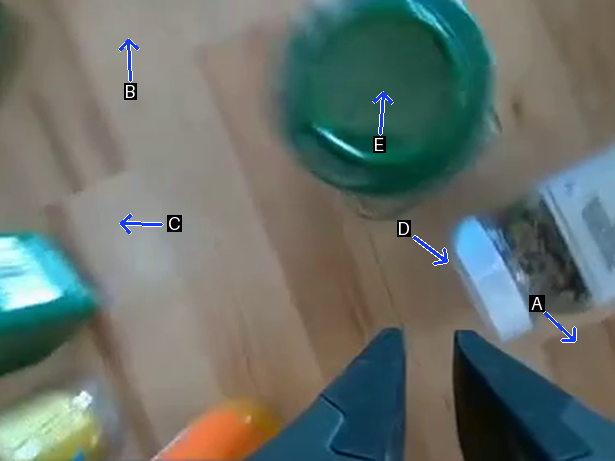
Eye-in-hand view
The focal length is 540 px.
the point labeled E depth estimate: 10.6 centimeters
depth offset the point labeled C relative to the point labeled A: 3.7 centimeters
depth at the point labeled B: 23.4 centimeters
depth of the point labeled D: 21.0 centimeters
